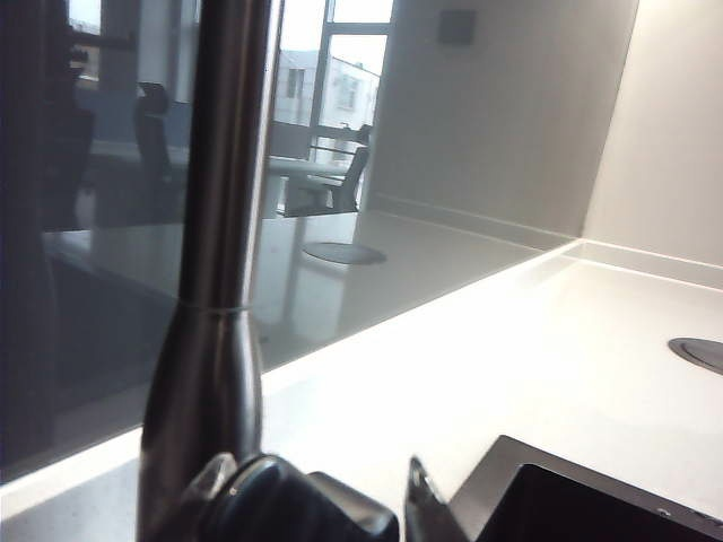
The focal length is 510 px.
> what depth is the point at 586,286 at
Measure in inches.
It's 41.0 in away.
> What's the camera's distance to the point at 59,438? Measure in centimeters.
Maybe 22.5 cm.
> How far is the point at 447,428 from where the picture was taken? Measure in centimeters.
Roughly 41.0 cm from the viewpoint.
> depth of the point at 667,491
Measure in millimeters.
Close to 364 mm.
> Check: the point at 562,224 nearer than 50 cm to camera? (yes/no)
No
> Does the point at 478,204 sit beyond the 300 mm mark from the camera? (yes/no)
Yes
